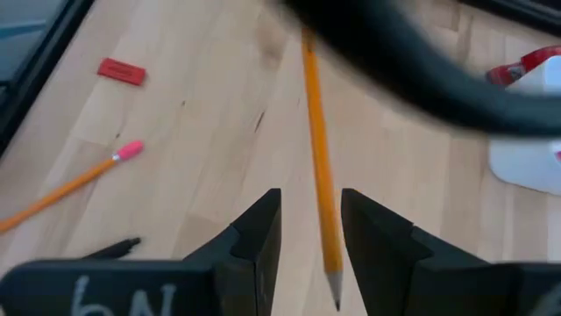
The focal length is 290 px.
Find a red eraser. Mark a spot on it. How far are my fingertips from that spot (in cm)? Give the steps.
Where the fingertips would meet: at (307, 205), depth ≈ 10.9 cm
Red eraser: at (116, 69), depth ≈ 31.4 cm
Forward = object depth − fingertip depth = 31.4 − 10.9 = 20.5 cm
Right of the fingertips ≈ -19.3 cm
Down from the fingertips ≈ -11.5 cm
Distance = √(forward² + right² + down²) = √(20.5² + (-19.3)² + (-11.5)²) = 30.4 cm
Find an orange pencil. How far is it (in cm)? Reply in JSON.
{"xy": [133, 148], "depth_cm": 29.3}
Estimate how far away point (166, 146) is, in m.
0.305
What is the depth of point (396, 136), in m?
0.356
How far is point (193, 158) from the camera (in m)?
0.307
